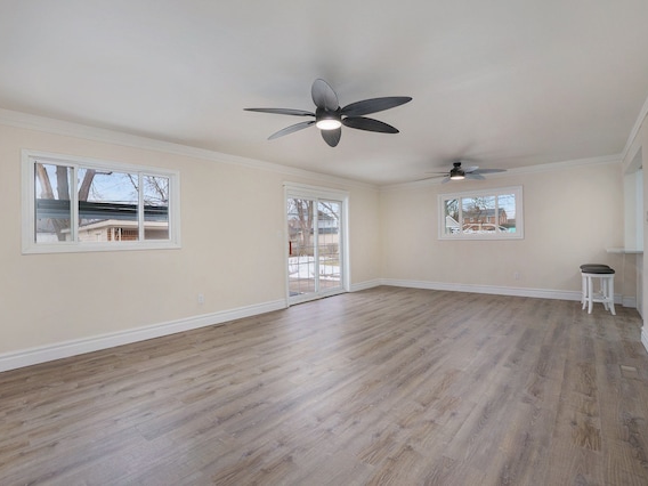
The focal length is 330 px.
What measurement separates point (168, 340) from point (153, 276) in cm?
82

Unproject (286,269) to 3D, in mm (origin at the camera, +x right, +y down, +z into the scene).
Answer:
(-659, 474, 5753)

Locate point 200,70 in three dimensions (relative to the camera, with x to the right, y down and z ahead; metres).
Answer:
(-0.94, -1.31, 2.46)

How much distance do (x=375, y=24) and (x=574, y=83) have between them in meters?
2.00

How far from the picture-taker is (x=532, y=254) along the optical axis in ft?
20.5

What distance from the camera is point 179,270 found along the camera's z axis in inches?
172

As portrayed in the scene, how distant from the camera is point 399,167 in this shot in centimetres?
599

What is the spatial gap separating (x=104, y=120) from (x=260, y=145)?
1.79 m

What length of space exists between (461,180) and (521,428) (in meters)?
5.60

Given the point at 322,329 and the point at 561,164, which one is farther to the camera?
the point at 561,164

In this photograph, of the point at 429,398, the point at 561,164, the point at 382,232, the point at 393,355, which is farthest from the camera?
the point at 382,232

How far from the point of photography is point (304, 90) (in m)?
2.84

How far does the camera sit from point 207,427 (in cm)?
212

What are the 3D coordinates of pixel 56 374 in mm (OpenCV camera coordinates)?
(-2482, 1222, 2969)

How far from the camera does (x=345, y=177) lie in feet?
22.5

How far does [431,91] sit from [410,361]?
2.49 meters

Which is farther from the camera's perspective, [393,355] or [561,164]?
[561,164]

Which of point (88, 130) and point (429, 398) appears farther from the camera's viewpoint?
point (88, 130)

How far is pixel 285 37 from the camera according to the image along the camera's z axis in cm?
208

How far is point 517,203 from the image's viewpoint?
21.0ft

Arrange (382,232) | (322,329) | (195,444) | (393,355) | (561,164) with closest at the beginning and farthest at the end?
(195,444), (393,355), (322,329), (561,164), (382,232)

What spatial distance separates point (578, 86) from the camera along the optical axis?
2886 mm

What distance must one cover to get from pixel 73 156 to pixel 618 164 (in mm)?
7819
